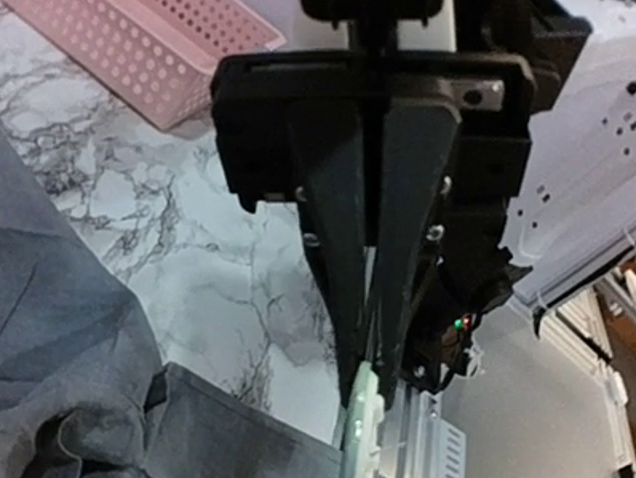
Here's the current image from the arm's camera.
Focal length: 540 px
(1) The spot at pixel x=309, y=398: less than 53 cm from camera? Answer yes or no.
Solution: yes
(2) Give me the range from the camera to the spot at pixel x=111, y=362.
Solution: 25.9 cm
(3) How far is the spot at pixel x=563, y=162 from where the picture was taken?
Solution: 44.5 cm
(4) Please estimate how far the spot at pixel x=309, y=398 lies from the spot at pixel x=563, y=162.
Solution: 29.7 cm
